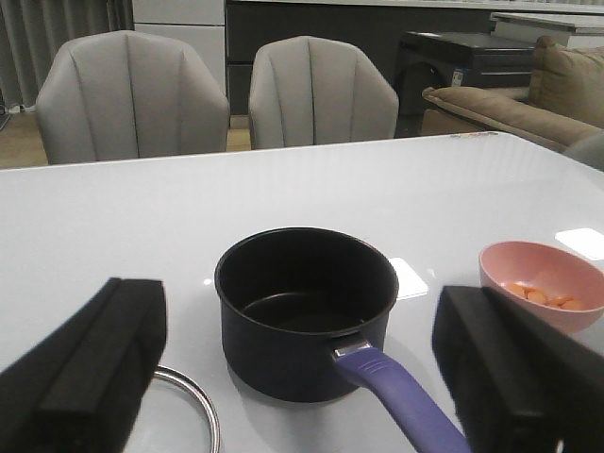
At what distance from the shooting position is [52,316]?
0.487 meters

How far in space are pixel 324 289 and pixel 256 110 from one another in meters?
0.847

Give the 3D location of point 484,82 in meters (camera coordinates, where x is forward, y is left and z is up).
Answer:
(1.995, -0.778, 0.527)

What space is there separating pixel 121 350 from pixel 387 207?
0.698 metres

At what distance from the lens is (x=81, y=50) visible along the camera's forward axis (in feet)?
3.951

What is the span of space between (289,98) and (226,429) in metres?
1.128

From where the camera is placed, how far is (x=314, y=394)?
398mm

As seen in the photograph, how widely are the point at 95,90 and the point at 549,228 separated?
111.0 cm

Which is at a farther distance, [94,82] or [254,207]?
[94,82]

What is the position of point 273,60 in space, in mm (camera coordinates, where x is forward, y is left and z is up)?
(1351, 86, 421)

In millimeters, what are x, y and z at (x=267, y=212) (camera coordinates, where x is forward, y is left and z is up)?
(720, 55, -11)

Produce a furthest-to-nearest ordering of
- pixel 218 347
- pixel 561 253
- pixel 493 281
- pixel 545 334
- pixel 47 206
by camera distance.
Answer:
pixel 47 206
pixel 561 253
pixel 493 281
pixel 218 347
pixel 545 334

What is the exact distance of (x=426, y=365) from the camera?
0.448m

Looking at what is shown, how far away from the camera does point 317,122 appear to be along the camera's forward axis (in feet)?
4.760

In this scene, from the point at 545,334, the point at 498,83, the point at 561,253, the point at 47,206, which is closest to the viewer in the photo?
the point at 545,334

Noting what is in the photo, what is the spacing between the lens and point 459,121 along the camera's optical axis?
5.866ft

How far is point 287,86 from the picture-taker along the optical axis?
137.8 cm

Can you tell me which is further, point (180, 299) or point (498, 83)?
point (498, 83)

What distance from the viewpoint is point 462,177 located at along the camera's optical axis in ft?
2.905

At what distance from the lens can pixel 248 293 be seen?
0.501 metres

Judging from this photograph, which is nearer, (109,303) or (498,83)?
(109,303)

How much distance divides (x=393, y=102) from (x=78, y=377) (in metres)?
1.389

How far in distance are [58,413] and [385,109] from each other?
1.397 m
